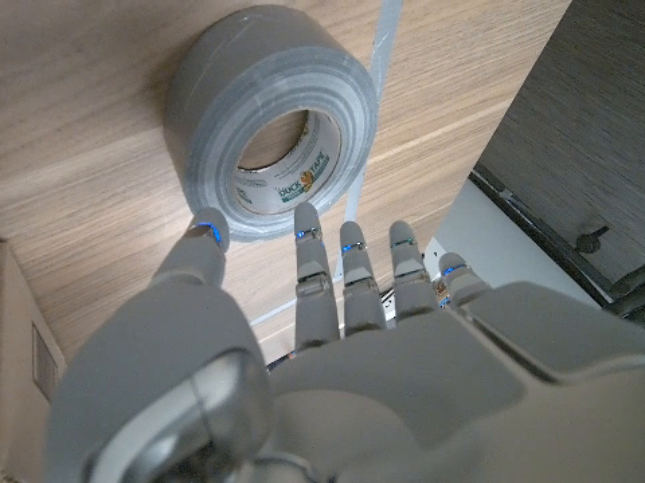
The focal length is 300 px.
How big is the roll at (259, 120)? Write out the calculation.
Actual size ≈ 13.5 cm
Edges: (187, 54), (339, 195)
Size in pixels = √((339 − 187)² + (195 − 54)²) = 207 px
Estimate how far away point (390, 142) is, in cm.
31.0
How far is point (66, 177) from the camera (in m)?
0.19
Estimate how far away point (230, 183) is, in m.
0.18
